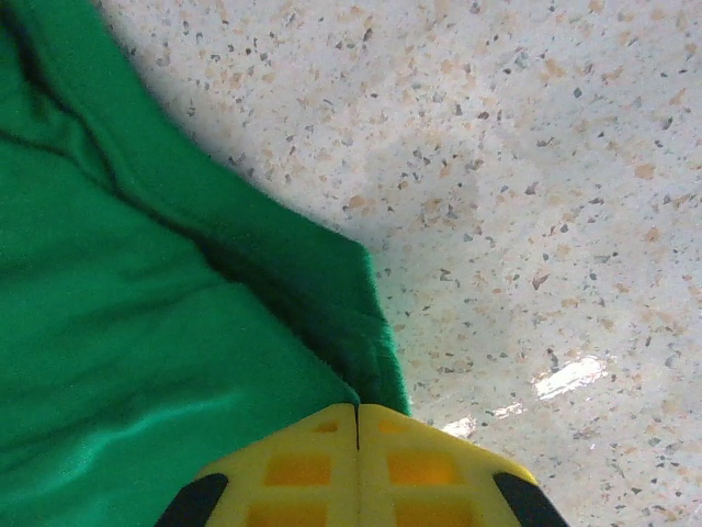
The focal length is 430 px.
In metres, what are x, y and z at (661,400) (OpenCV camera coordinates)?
(0.089, 0.038, 0.122)

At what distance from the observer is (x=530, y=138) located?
0.115 metres

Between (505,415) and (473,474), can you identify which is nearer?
(473,474)

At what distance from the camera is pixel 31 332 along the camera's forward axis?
0.449 feet

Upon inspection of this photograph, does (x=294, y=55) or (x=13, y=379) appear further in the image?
(x=13, y=379)

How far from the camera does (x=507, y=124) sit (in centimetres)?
11.5

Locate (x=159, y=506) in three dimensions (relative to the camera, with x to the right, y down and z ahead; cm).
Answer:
(-6.4, 8.0, 14.2)

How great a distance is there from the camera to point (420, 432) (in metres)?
0.076

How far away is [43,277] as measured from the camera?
0.134 m

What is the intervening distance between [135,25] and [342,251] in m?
0.090

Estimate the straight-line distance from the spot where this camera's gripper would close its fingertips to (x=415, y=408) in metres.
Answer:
0.046

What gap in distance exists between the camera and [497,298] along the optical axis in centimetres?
12.4

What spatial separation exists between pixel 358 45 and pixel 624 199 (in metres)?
0.083

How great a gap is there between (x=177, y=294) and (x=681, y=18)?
15.3 cm

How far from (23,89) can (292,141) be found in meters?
0.085

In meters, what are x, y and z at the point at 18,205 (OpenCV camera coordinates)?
(-0.105, -0.019, 0.133)

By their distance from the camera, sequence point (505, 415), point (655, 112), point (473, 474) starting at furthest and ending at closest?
point (505, 415)
point (655, 112)
point (473, 474)

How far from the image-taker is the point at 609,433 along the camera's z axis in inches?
4.96

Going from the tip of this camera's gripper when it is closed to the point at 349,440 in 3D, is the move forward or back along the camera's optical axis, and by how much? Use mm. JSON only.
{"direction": "back", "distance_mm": 19}

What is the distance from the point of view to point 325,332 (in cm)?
12.7

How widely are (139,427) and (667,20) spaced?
0.184 meters

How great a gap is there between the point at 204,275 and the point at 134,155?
0.041m

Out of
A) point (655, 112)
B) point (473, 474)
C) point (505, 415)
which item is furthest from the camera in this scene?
point (505, 415)

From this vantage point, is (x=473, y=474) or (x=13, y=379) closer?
(x=473, y=474)

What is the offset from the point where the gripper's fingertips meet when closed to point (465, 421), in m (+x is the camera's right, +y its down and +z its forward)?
(0.033, 0.013, 0.039)

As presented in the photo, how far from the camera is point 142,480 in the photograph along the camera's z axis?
0.139m

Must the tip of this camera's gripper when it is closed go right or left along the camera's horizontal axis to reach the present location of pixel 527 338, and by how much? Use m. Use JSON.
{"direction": "right", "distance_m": 0.049}
